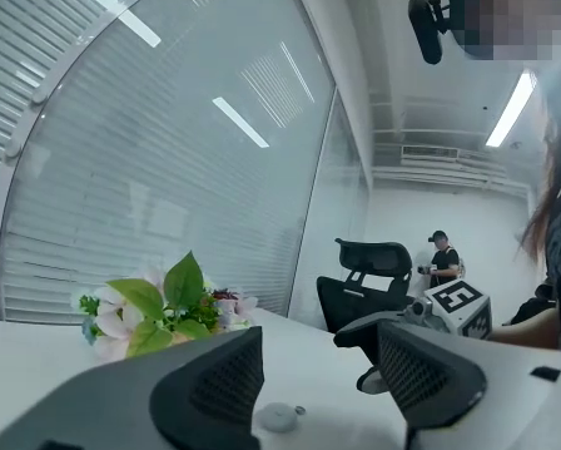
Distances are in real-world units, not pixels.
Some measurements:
**Question:** What's the distance between the point at 282,240 and the point at 458,177?
**Answer:** approximately 306.5 cm

**Question:** Please report the distance between the lens and the point at 458,177.
**Answer:** approximately 208.3 cm

**Question:** For this image, determine the depth of the point at 407,179.
**Answer:** approximately 265.5 cm

**Question:** In this picture, how far from the camera is the point at 370,297?
**Answer:** approximately 62.6 cm

**Question:** Does the camera see the point at 390,60 from a shorter distance than the point at 149,147? True or false?
**Answer:** false

